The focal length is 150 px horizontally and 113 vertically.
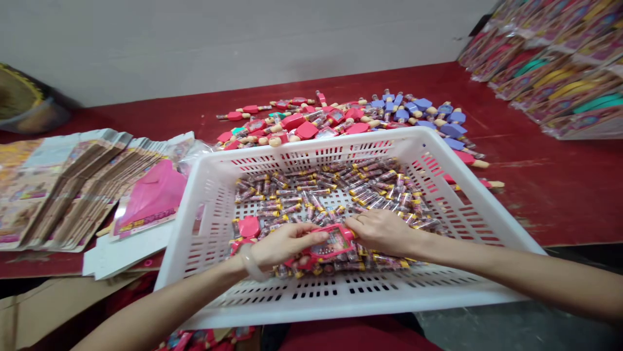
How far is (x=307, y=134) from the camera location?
447mm

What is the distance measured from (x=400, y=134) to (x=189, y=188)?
540 mm

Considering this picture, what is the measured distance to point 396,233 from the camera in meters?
0.220

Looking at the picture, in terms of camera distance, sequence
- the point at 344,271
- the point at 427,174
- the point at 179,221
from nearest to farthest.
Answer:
the point at 179,221 < the point at 344,271 < the point at 427,174

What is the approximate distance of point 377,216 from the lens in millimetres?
242

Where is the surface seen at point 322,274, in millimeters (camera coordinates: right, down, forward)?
(36, 298, 349)

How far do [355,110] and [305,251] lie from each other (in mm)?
616

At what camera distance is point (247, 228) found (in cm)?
61.2

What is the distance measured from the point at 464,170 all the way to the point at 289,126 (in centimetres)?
44.9

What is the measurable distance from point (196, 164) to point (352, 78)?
39.91 inches

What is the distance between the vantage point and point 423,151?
398 mm

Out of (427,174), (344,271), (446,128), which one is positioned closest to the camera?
(344,271)

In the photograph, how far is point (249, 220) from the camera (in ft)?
2.032

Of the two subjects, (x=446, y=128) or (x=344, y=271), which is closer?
(x=344, y=271)

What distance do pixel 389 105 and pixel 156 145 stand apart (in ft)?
3.407

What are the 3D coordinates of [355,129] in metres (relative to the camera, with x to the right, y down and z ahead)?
(0.153, -0.196, 0.484)

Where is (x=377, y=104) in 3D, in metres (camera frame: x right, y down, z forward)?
(0.318, -0.427, 0.693)

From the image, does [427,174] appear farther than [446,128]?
No

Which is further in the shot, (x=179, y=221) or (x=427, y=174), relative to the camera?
(x=427, y=174)

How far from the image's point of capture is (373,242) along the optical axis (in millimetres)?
220

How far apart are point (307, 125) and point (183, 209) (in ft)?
1.330

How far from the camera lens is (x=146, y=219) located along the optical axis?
1.618ft

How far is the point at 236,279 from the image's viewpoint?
0.660 feet
